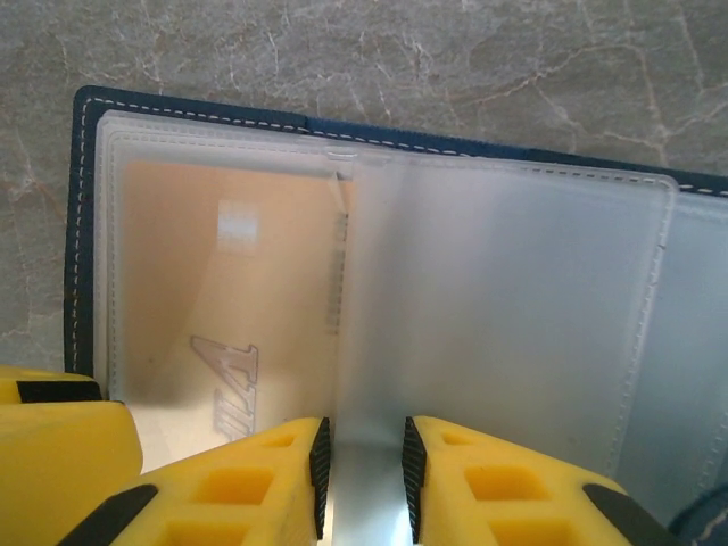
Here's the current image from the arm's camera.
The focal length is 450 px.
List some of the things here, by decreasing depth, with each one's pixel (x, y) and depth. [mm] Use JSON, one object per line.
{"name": "beige card", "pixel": [226, 282], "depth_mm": 92}
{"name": "blue card wallet", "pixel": [231, 272], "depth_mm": 91}

